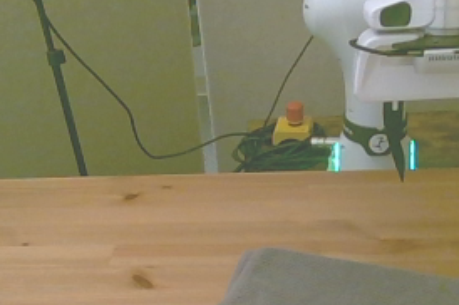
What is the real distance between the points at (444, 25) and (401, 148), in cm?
14.6
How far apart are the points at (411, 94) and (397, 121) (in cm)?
3.5
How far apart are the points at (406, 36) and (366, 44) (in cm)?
4.1
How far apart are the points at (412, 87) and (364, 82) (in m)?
0.053
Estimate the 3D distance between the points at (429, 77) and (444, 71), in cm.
1.7
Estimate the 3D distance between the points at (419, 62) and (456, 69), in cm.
4.0
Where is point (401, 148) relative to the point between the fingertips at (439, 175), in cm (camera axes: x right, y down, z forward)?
-5.0, -2.8, -2.6
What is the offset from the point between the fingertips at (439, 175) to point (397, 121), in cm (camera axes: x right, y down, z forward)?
-5.6, -5.7, -4.1
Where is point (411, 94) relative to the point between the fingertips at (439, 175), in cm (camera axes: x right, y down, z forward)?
-4.6, -8.2, -6.2
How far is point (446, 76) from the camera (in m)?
0.699
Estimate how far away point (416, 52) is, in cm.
69.1
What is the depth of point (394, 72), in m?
0.699
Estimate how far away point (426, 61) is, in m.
0.695
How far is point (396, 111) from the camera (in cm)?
72.5
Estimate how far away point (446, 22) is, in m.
0.651
